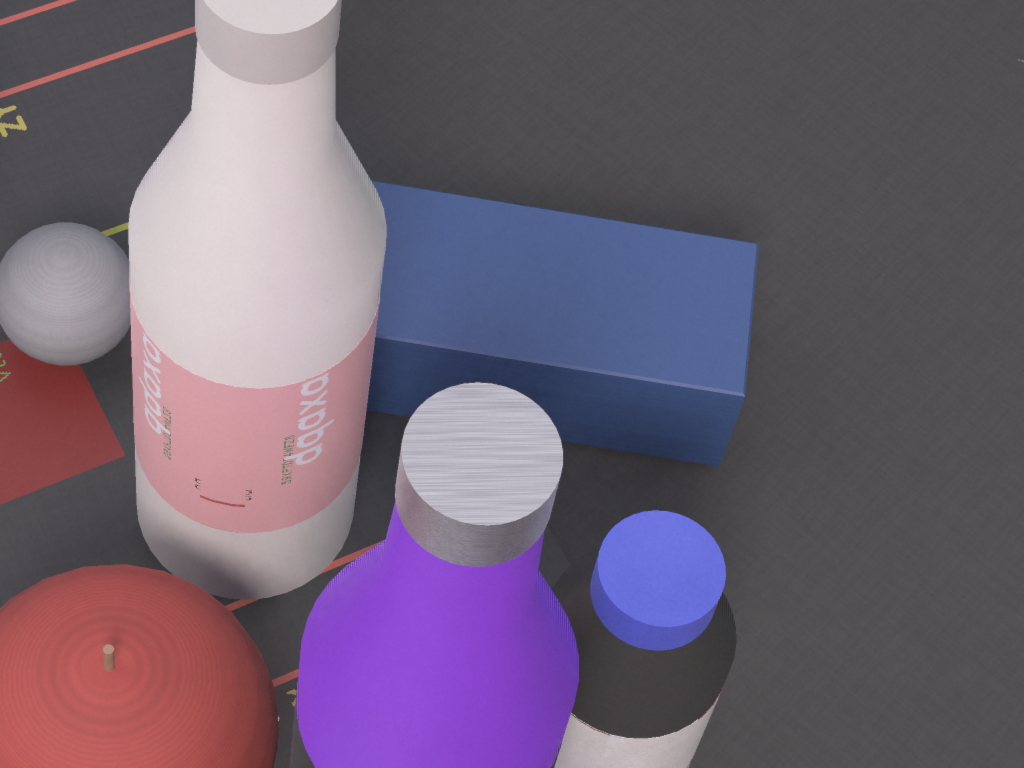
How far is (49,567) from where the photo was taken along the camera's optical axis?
72.7 centimetres

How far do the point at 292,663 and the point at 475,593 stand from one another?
0.714 feet

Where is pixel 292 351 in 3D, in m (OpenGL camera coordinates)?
(-0.051, 0.007, -0.618)

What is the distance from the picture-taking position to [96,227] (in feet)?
2.570

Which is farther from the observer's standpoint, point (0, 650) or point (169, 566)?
point (169, 566)

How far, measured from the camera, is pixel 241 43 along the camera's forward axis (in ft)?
1.777

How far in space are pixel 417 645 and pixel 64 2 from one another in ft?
1.166

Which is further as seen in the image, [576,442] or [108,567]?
[576,442]

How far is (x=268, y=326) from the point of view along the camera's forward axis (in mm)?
608

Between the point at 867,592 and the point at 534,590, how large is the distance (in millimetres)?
239

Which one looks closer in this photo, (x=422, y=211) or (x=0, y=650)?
(x=0, y=650)

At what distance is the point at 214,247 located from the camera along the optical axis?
59.5 cm

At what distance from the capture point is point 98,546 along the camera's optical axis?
2.401ft

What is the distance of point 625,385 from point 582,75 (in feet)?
0.458

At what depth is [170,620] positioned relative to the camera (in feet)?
2.115

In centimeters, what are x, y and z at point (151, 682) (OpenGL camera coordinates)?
(-8.5, -7.0, -63.3)

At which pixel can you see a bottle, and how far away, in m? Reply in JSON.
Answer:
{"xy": [254, 308], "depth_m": 0.605}

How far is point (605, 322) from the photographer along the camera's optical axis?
0.736 m
